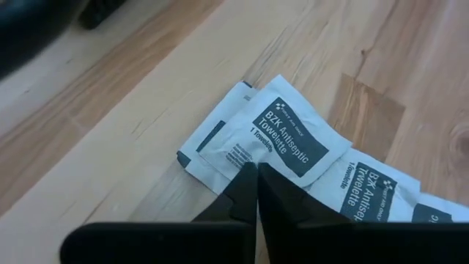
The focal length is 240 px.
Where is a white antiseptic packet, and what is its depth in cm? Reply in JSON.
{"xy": [277, 133], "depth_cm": 12.1}
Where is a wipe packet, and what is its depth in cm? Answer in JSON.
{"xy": [435, 210], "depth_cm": 11.2}
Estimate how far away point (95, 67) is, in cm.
13.1
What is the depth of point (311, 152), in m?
0.119
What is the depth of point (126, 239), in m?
0.035
